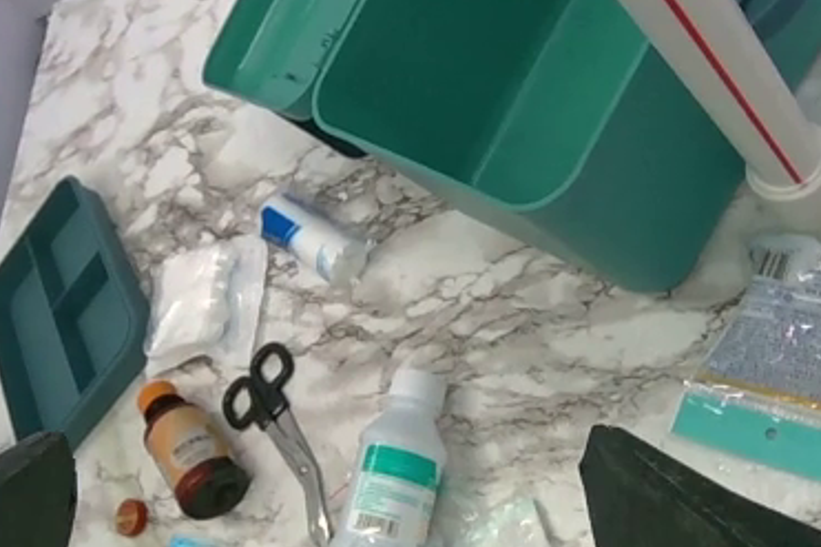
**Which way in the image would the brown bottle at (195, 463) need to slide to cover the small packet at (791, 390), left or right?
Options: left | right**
right

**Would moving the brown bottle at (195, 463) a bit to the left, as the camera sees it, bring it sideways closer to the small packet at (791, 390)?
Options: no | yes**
no

